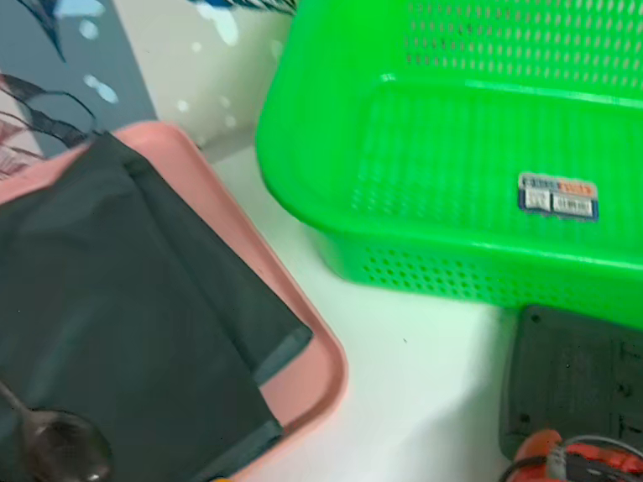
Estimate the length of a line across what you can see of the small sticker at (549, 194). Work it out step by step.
Actual span: about 5.5 cm
Opposite edges: (519, 189), (598, 203)
Apparent span = sqrt((598 - 519)^2 + (203 - 189)^2) = 80 px
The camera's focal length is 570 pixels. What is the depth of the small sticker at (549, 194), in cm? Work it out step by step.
Distance = focal length * actual span / apparent span = 570 * 5.5 / 80 = 39.2 cm
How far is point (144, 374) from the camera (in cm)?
32.6
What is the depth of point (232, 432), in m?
0.303
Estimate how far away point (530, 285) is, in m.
0.314
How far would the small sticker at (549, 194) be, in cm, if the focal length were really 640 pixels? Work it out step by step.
Distance = focal length * actual span / apparent span = 640 * 5.5 / 80 = 44.0 cm
